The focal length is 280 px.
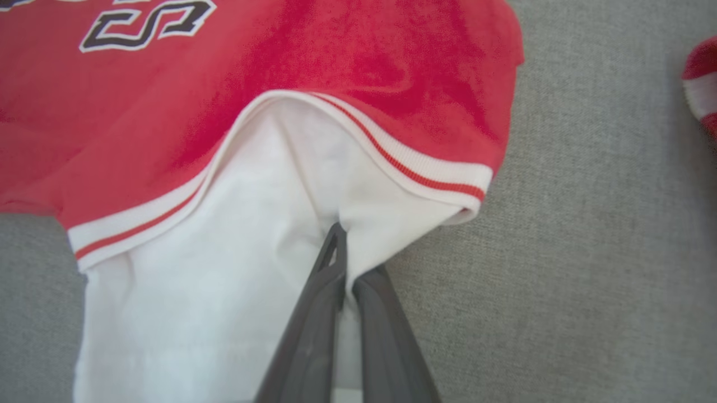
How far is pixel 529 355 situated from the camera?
100 mm

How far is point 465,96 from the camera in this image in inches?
3.95

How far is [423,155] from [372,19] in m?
0.06

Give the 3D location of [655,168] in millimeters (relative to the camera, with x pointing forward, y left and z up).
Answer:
(108, -122, 13)

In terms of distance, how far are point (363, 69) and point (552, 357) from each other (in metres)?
0.13

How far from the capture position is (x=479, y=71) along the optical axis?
0.10 metres

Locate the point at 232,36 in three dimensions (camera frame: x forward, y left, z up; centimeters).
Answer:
(10.9, 5.0, 6.6)

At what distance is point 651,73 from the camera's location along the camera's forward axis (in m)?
0.12

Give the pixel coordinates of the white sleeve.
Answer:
[236, 269]

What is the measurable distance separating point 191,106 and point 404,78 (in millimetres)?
83

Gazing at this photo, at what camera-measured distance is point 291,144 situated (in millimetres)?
101

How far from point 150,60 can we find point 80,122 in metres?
0.04

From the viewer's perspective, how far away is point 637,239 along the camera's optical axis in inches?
4.08

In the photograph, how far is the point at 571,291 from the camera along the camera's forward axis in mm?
102

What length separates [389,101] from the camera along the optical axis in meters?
0.10
